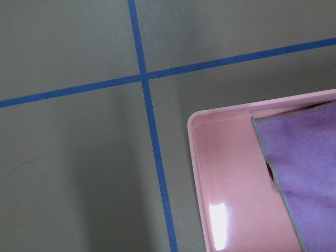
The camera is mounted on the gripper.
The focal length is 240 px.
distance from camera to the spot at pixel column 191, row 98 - 34.7 centimetres.
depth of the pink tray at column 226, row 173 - 34.1 centimetres.
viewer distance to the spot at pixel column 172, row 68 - 35.0 centimetres.
